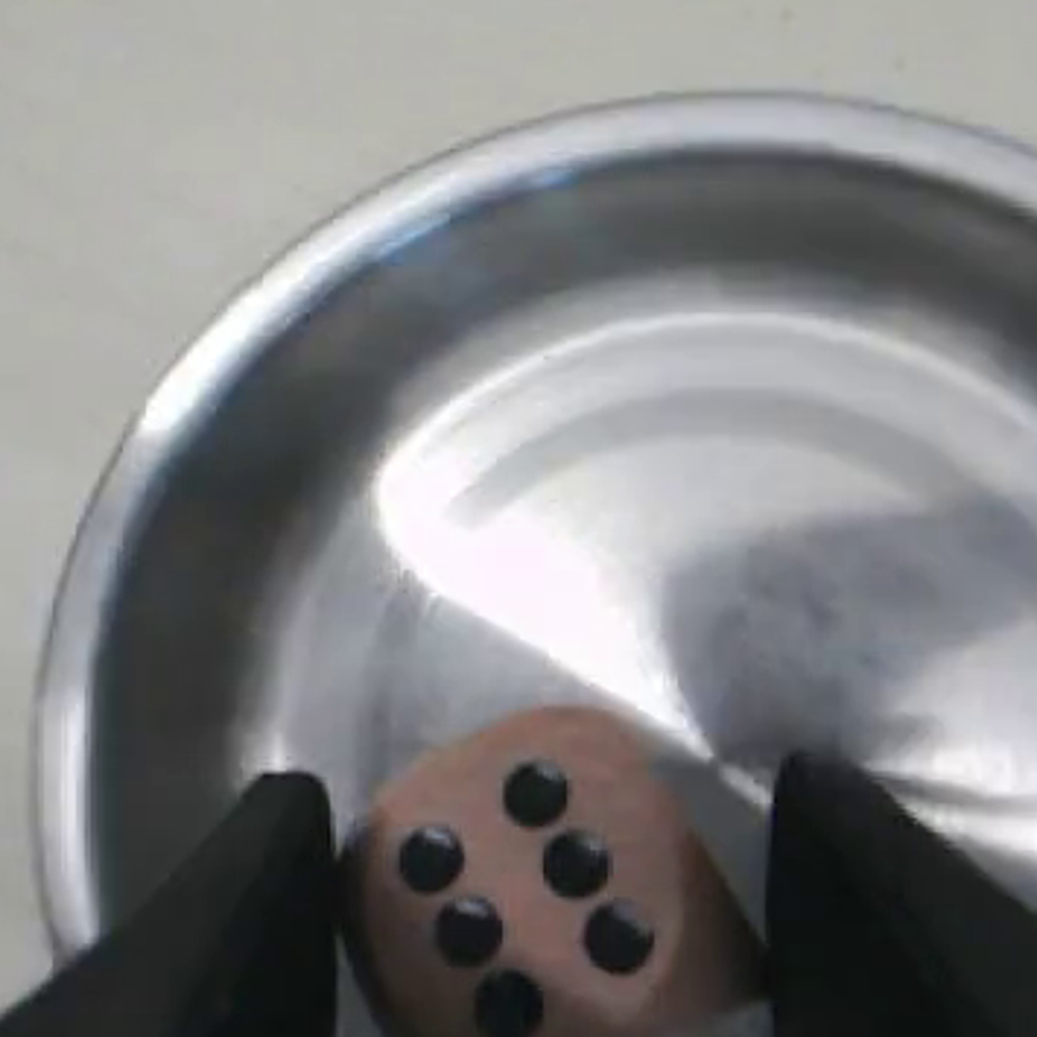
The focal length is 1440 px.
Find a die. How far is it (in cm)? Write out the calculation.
Location: (538, 915)
Opposite edges: (364, 989), (688, 827)
Span in the image = √((688 - 364)² + (989 - 827)²) = 362 px
True span ≈ 2.9 cm
Distance = focal length × true span / span in the image = 1440 × 2.9 / 362 = 11.5 cm
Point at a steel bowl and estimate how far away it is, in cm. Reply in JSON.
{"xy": [760, 425], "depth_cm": 21.8}
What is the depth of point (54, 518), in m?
0.240
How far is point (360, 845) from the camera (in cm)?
11.8
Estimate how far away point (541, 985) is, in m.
0.112
